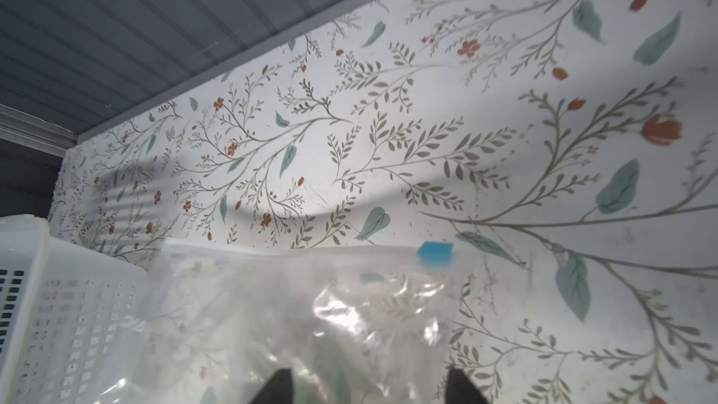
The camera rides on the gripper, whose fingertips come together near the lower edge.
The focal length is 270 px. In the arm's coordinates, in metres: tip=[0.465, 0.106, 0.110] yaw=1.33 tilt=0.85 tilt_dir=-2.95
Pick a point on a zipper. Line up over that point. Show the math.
Zipper: pixel (291, 251)
Spot straight below the gripper: (428, 352)
Gap right in the picture ≈ -0.119 m
Gap up in the picture ≈ 0.072 m
Picture right, in the arm's axes = (cos(yaw), sin(yaw)) = (cos(1.33), sin(1.33)) = (0.238, 0.971)
Picture up, in the arm's axes = (-sin(yaw), cos(yaw)) = (-0.971, 0.238)
Move = gap right × picture right + gap up × picture up = -0.119 × (0.238, 0.971) + 0.072 × (-0.971, 0.238) = (-0.098, -0.098) m
Target = tip + move = (0.465, 0.106) + (-0.098, -0.098) = (0.367, 0.008) m
Length of the move = √((-0.098)² + (-0.098)²) = 0.139 m
Lined up before the move (within 0.02 m)? 0.139 ≥ 0.02, so no
